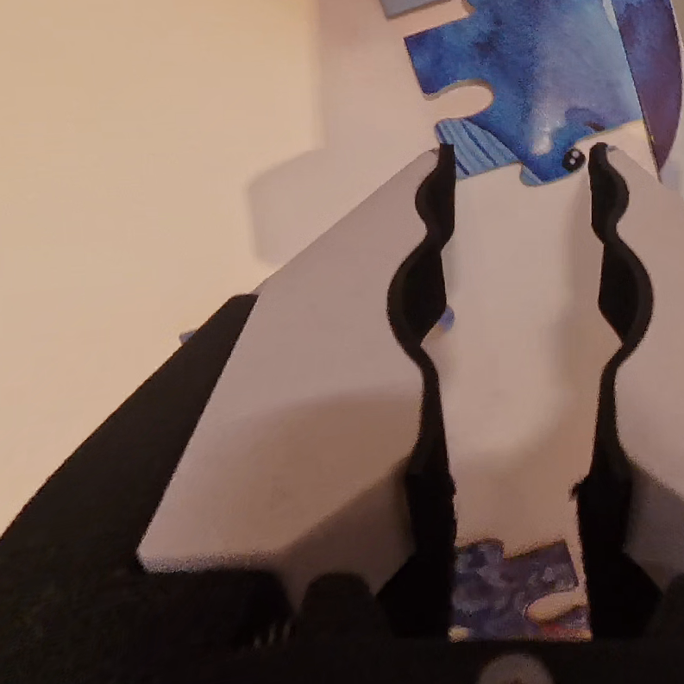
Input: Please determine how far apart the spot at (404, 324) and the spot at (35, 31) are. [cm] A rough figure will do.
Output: Roughly 12 cm in a straight line.
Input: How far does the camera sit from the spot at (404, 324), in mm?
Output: It's 92 mm away.
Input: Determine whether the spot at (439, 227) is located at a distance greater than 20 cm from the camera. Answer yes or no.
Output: No.
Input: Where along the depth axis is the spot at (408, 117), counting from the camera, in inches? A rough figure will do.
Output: I'd estimate 6 in.
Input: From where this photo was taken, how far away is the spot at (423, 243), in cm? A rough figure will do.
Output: About 10 cm from the camera.
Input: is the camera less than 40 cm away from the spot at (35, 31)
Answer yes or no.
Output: Yes.
